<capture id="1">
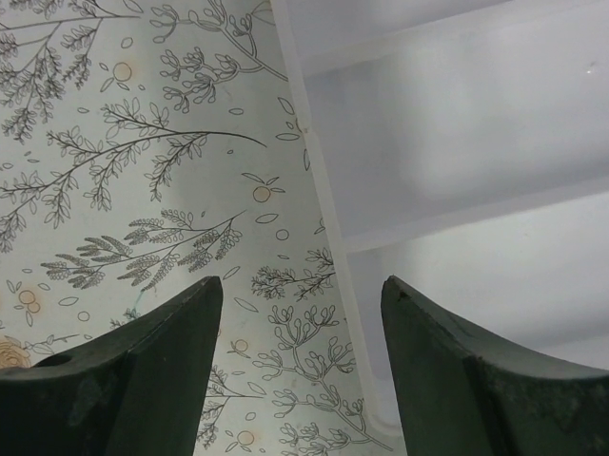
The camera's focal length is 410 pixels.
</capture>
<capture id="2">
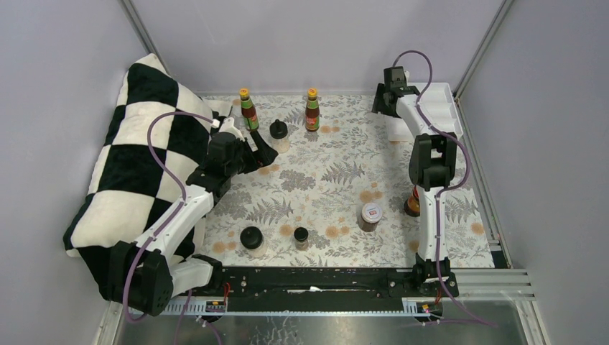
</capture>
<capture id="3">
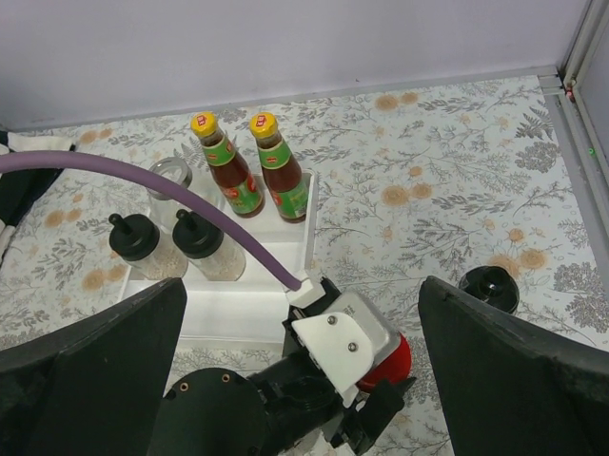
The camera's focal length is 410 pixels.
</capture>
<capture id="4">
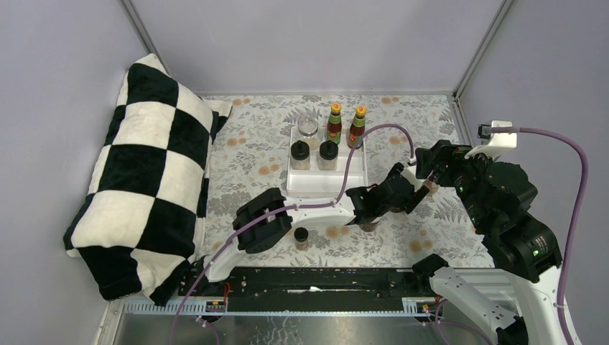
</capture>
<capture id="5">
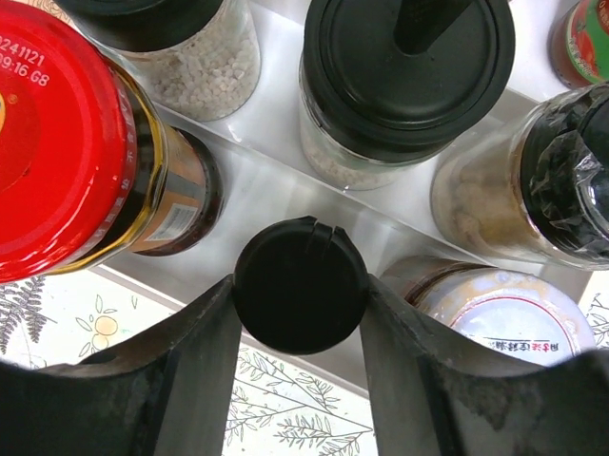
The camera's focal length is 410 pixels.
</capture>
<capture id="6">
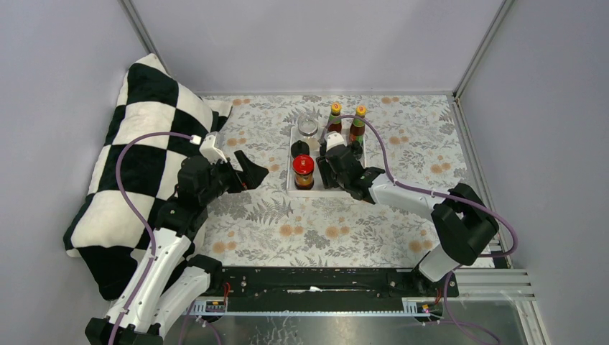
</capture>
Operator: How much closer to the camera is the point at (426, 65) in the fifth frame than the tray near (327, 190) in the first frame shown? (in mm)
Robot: 87
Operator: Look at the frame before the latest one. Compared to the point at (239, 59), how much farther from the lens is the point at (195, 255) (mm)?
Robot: 42
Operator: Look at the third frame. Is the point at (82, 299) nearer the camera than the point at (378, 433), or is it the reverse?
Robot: point at (378, 433)
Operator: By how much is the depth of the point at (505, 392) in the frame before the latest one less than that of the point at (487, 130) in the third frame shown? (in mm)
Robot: 609
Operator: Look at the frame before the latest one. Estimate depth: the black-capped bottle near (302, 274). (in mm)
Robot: 121
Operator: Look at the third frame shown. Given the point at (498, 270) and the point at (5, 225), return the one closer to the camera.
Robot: point at (498, 270)
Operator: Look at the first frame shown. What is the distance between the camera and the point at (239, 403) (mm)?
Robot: 222
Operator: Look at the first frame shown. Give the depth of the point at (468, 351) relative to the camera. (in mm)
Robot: 78
